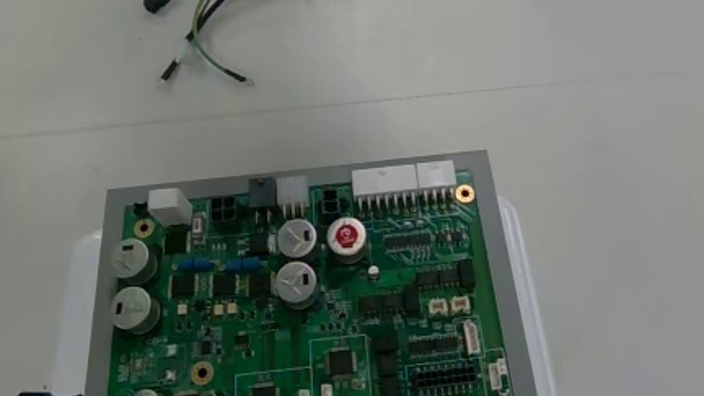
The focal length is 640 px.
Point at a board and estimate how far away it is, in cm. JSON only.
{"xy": [398, 367], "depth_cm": 27.3}
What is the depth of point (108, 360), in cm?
27.8
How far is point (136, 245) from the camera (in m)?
0.287
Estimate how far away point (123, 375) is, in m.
0.275
